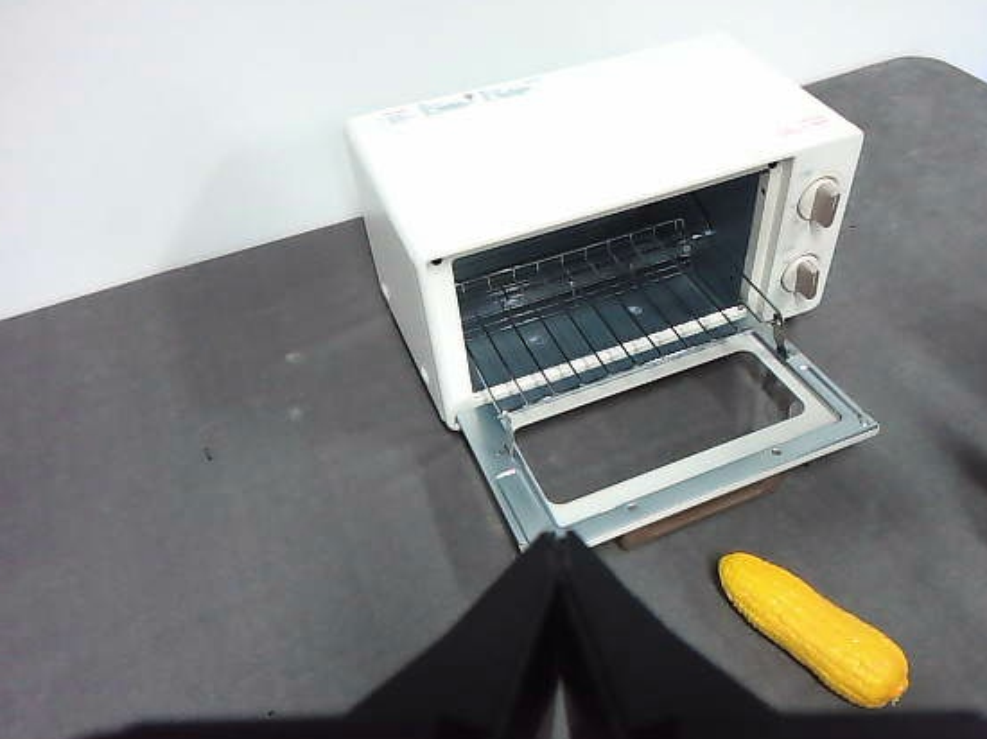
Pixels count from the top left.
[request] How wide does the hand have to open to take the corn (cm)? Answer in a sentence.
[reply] The corn has a width of 4.2cm.
